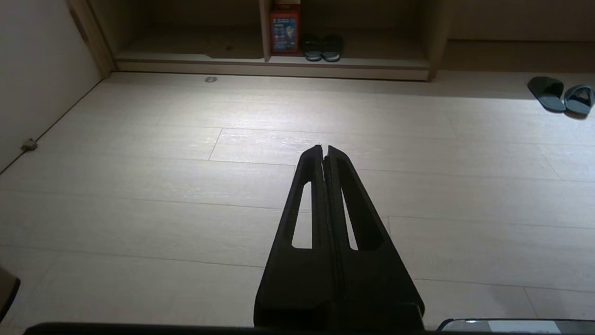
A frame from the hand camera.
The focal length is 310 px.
Prompt: Which would the camera see as farther away: the spot at pixel (434, 171) or the spot at pixel (129, 294)?
Response: The spot at pixel (434, 171)

Prompt: The spot at pixel (462, 279) — depth?
Response: 77.6 centimeters

Prompt: which is deeper the spot at pixel (59, 163) or the spot at pixel (148, 34)
Response: The spot at pixel (148, 34)

Prompt: Does the spot at pixel (307, 55) fall at a range of less than 60 centimeters from the camera? Answer yes or no.
Response: No

Prompt: Kindly provide the distance between the spot at pixel (148, 34) and the spot at pixel (59, 163).
Response: 100.0 centimeters

